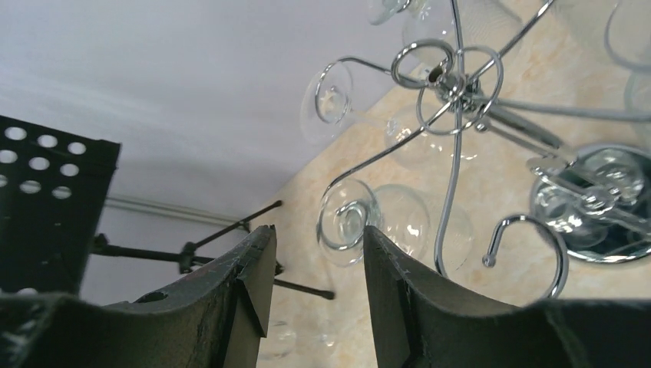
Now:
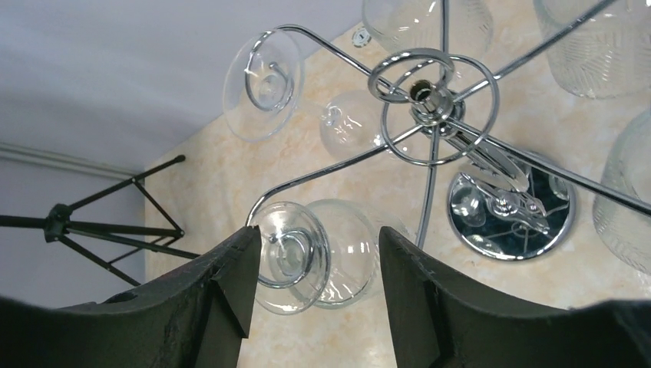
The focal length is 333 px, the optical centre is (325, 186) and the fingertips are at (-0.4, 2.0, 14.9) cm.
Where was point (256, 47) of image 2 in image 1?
[322, 78]
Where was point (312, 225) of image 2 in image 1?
[368, 195]
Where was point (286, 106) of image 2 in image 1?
[345, 118]
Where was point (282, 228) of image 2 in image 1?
[346, 202]
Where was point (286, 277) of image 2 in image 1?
[349, 239]
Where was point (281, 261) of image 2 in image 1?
[345, 227]
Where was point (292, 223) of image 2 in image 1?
[354, 196]
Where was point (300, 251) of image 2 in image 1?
[358, 217]
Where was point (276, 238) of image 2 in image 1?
[341, 210]
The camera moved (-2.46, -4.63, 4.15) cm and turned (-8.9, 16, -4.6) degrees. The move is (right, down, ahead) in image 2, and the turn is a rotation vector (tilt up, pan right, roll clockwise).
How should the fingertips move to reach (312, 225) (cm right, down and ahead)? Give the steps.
Match in image 1: (368, 195)
Lens distortion: small
With the camera's turn undone = (368, 195) rotated by (8.9, -16, 4.6) degrees = (276, 142)
Parallax in y = 142 - 225 = -83 px
Pixels from centre = 142 - 186 = -44 px
Depth = (focal length × move down - pixels from centre × move ahead) / parallax = (333 × (-4.63) - (-44) × 4.15) / (-83) = (-1541.79 - (-182.6)) / (-83) = -1359.19 / (-83) = 16.4 cm
Right of the camera = (x - centre x) × depth / focal length = (312 - 325) × 16.4 / 333 = -0.6 cm
Down from the camera = (y - centre y) × depth / focal length = (225 - 186) × 16.4 / 333 = 1.9 cm
From the fingertips = (right, down, depth) - fingertips = (-0.6, 1.9, 16.4) - (-0.4, 2.0, 14.9) = (-0.2, -0.1, 1.5) cm
Would the fingertips close on that exact spot? maybe
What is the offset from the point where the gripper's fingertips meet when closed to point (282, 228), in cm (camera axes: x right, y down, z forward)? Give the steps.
Match in image 1: (346, 202)
Lens distortion: small
With the camera's turn undone = (346, 202) rotated by (8.9, -16, 4.6) degrees = (252, 147)
Parallax in y = 147 - 228 = -81 px
Pixels from centre = 147 - 186 = -39 px
Depth = (focal length × move down - pixels from centre × move ahead) / parallax = (333 × (-4.63) - (-39) × 4.15) / (-81) = (-1541.79 - (-161.85)) / (-81) = -1379.94 / (-81) = 17.0 cm
Right of the camera = (x - centre x) × depth / focal length = (282 - 325) × 17.0 / 333 = -2.2 cm
Down from the camera = (y - centre y) × depth / focal length = (228 - 186) × 17.0 / 333 = 2.1 cm
From the fingertips = (right, down, depth) - fingertips = (-2.2, 2.1, 17.0) - (-0.4, 2.0, 14.9) = (-1.8, 0.1, 2.1) cm
Would the fingertips close on that exact spot? maybe
